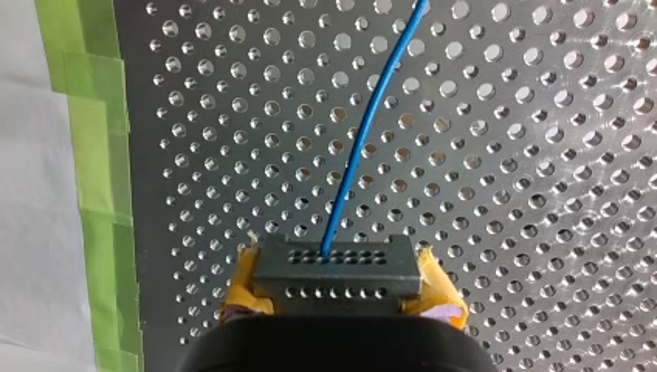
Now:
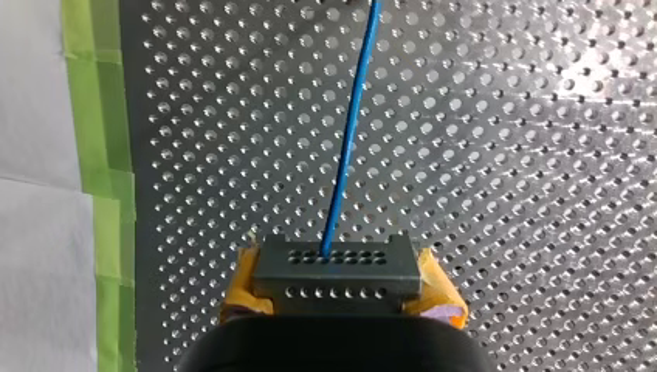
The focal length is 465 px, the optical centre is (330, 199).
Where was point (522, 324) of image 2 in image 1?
out of view
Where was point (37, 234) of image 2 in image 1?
[0, 152]
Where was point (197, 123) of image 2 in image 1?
out of view
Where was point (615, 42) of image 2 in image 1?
out of view
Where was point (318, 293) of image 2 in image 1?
moved
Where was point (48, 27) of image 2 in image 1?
out of view
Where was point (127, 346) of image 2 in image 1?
[128, 303]
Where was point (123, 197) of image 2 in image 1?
[110, 98]
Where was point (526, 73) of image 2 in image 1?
out of view
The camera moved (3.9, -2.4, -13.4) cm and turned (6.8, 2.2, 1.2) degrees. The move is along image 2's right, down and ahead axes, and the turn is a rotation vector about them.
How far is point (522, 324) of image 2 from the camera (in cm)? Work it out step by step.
In image 1: out of view, so can't triangulate
Estimated depth: about 41.4 cm
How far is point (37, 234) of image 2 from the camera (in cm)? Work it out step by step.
In image 1: (0, 152)
Lens distortion: small
Without the rotation = (0, 152) rotated by (-6.8, -2.2, -1.2) degrees = (-27, 214)
Parallax in x = -27 - 37 = -64 px
Pixels from centre = -27 - 330 = -357 px
Depth = (focal length * move right - pixels from centre * move ahead) / parallax = (465 * 3.9 - (-357) * (-13.4)) / (-64) = (1813.5 - 4783.8) / (-64) = -2970.3 / (-64) = 46.4 cm
